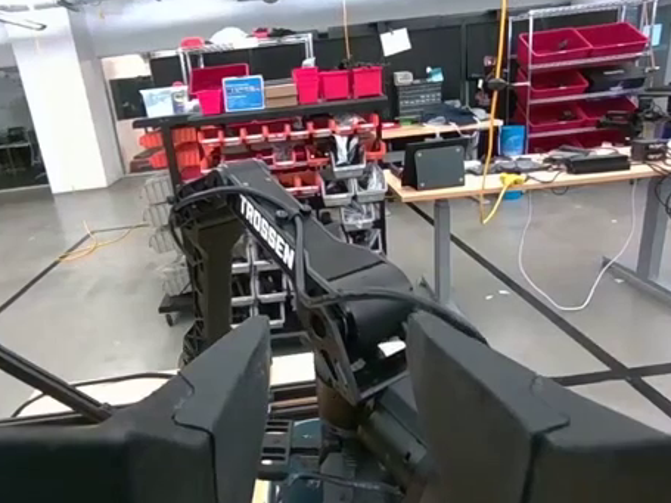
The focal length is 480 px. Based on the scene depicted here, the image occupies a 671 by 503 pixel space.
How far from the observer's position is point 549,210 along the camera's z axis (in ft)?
14.663

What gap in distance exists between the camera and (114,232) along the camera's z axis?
4.773 meters

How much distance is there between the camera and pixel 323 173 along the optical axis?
7.566 feet

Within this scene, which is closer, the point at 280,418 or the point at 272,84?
the point at 280,418

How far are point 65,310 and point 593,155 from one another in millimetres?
3329

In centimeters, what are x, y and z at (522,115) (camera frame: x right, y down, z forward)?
(188.9, -138.3, 500.9)

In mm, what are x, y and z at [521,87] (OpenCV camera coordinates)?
(1862, -1657, 4968)

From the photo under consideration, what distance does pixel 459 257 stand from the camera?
11.964ft

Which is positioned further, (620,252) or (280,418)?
(620,252)

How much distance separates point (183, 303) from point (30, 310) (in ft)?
3.938

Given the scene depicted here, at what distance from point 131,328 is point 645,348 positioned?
2771mm

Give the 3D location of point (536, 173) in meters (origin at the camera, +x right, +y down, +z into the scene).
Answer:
(0.987, -0.388, 2.449)

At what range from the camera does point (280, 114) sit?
7.079 ft

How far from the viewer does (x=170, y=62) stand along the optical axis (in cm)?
453.0

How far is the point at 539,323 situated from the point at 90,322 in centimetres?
270.5

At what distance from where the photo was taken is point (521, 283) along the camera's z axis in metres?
3.126

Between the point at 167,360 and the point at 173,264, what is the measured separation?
3.051 ft

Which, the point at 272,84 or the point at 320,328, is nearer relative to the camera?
the point at 320,328

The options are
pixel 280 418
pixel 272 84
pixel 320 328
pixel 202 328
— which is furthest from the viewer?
pixel 272 84

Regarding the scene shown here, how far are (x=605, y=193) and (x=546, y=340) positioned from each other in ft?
9.420

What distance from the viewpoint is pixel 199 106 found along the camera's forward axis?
7.753ft

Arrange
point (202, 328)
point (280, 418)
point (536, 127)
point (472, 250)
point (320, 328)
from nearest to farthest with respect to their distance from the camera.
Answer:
point (320, 328) < point (202, 328) < point (280, 418) < point (472, 250) < point (536, 127)

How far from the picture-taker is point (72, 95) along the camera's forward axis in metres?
5.285
